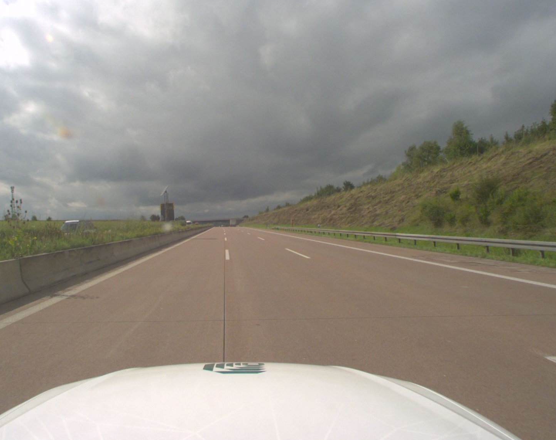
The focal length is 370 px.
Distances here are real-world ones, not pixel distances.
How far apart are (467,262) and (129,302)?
12.0 meters

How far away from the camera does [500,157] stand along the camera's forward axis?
34.5 meters

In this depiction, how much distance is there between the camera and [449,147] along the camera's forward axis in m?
53.4

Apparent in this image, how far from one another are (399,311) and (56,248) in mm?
9018

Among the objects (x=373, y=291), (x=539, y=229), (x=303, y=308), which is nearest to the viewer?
(x=303, y=308)

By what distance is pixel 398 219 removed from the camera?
121 ft

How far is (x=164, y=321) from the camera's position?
5655 mm

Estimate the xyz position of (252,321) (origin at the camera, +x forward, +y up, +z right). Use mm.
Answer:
(5740, -1531, -433)

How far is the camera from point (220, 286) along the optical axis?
8.79 m

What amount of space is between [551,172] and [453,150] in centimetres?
2523

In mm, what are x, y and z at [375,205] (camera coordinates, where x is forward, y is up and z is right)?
(48256, 1719, 11515)

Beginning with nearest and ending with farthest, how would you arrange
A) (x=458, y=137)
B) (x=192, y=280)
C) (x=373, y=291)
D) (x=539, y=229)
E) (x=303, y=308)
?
1. (x=303, y=308)
2. (x=373, y=291)
3. (x=192, y=280)
4. (x=539, y=229)
5. (x=458, y=137)

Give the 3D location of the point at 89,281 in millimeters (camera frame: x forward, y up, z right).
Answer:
(9426, -1640, -5093)

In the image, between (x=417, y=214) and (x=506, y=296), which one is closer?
(x=506, y=296)

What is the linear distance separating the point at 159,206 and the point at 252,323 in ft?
115

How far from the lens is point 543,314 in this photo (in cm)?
649

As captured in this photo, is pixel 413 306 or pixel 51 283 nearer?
pixel 413 306

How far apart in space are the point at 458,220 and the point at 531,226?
595 centimetres

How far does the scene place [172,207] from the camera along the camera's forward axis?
3866 centimetres

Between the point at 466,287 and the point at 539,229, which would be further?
the point at 539,229

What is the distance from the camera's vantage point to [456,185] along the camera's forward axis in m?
35.3

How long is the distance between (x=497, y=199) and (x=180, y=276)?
2126 cm

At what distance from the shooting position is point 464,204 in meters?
29.1
